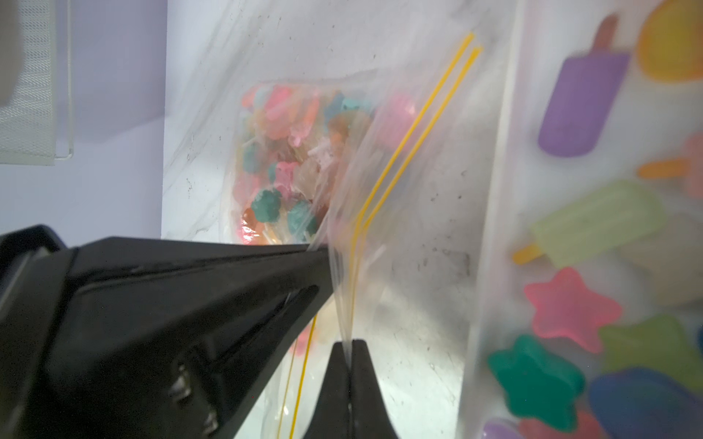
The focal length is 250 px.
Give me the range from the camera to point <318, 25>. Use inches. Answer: 6.3 in
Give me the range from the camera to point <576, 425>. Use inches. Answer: 2.7 in
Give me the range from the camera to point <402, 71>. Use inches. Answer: 4.7 in
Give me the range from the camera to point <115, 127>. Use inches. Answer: 17.5 in
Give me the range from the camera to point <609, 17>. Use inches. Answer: 2.7 in
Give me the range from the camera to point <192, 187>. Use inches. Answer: 13.6 in
